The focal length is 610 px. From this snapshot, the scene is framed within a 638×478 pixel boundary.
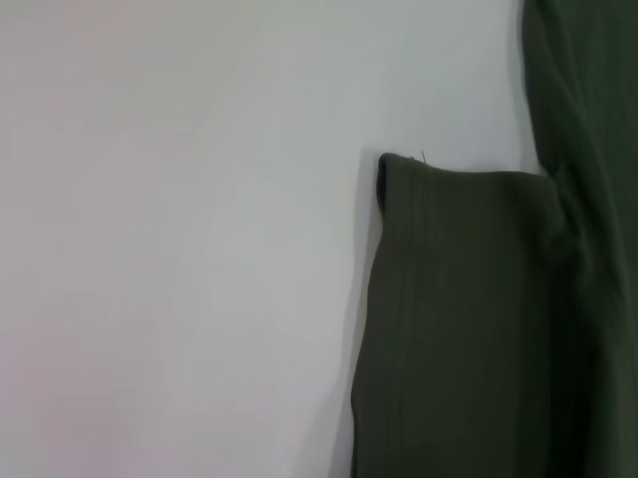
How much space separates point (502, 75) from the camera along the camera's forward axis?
297 mm

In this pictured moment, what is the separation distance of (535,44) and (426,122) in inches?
3.64

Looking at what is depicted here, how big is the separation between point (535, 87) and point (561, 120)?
23 mm

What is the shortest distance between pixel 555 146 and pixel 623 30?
11.3 centimetres

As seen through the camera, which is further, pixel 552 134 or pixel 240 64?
pixel 552 134

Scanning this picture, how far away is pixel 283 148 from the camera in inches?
9.33

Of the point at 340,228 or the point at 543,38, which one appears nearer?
the point at 340,228

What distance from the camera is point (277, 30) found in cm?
25.4

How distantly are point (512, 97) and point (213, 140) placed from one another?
6.04 inches

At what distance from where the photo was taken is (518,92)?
0.299m

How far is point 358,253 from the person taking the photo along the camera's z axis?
0.773 ft

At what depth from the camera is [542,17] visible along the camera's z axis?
0.321m

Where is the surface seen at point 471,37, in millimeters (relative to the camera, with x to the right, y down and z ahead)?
(77, -100, 298)

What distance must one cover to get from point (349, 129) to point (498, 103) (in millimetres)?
84

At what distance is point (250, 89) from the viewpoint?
0.240 m

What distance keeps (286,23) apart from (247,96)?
0.042 metres

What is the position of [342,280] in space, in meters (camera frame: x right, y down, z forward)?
(0.011, 0.014, 0.229)

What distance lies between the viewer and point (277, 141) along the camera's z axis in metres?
0.237

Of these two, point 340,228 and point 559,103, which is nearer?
point 340,228

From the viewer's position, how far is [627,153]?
308mm

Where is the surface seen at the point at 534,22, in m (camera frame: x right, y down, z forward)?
(0.116, -0.115, 0.319)
